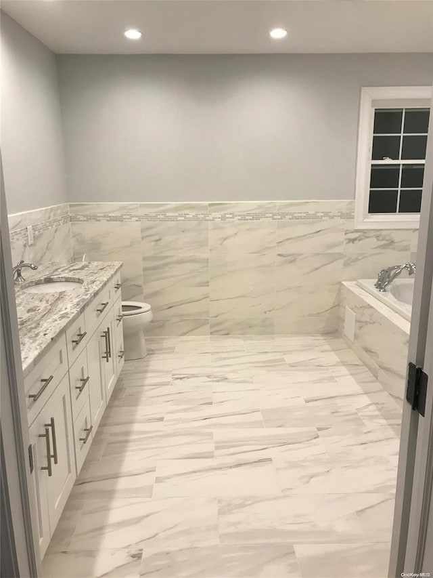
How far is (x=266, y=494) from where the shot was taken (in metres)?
2.23

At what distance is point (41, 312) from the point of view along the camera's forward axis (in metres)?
2.16

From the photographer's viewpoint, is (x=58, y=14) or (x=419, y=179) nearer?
(x=58, y=14)

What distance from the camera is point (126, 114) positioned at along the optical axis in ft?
13.3

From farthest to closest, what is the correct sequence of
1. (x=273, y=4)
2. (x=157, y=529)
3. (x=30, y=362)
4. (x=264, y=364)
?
(x=264, y=364)
(x=273, y=4)
(x=157, y=529)
(x=30, y=362)

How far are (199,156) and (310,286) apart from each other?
1598 millimetres

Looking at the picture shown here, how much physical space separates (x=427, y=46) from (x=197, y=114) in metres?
1.97

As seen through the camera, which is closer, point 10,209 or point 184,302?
point 10,209

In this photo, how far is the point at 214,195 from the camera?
4238 mm

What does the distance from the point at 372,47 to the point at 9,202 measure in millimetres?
3112

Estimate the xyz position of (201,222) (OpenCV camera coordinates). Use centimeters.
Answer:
(-13, -61, 427)

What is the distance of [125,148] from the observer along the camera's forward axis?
4121 mm

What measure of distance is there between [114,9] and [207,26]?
0.67 m

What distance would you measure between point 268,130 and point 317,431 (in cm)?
264

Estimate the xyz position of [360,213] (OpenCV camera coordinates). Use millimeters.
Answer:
(1335, -700, 4270)

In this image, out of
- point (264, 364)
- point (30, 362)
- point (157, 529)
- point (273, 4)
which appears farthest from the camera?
point (264, 364)

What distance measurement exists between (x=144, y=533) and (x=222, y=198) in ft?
9.71

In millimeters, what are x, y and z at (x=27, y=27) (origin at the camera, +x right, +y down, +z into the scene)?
(-1331, -1839, 3252)

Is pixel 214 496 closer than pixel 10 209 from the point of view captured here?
Yes

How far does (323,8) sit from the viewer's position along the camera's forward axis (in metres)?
2.98

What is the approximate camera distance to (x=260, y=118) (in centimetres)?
410

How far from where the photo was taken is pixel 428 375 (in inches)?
38.1

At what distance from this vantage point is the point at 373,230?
430 cm
